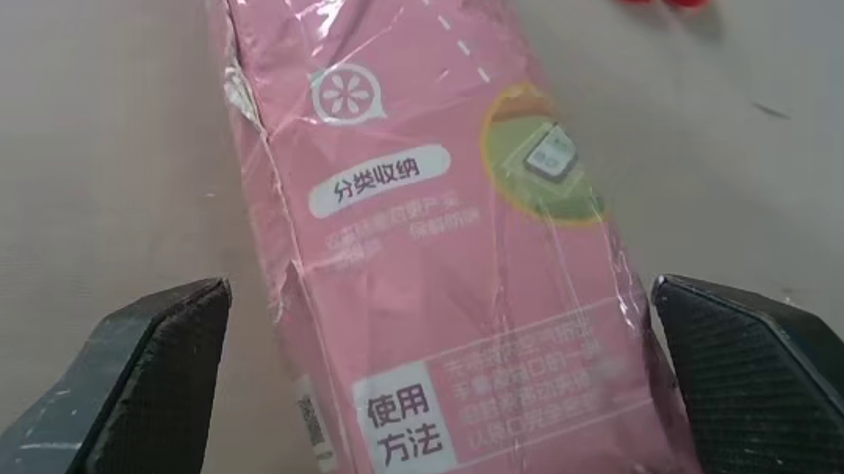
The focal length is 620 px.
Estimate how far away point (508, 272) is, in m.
0.092
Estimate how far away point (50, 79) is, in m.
0.132
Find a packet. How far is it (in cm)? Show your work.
Position in the image: (423, 208)
Opposite edges: (268, 286), (586, 176)
Span in pixels = √((586 − 268)² + (286 − 176)²) = 336 px
Actual span ≈ 5.5 cm
Distance from the camera = focal length × actual span ÷ span in pixels = 620 × 5.5 ÷ 336 = 10.1 cm
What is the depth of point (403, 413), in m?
0.085
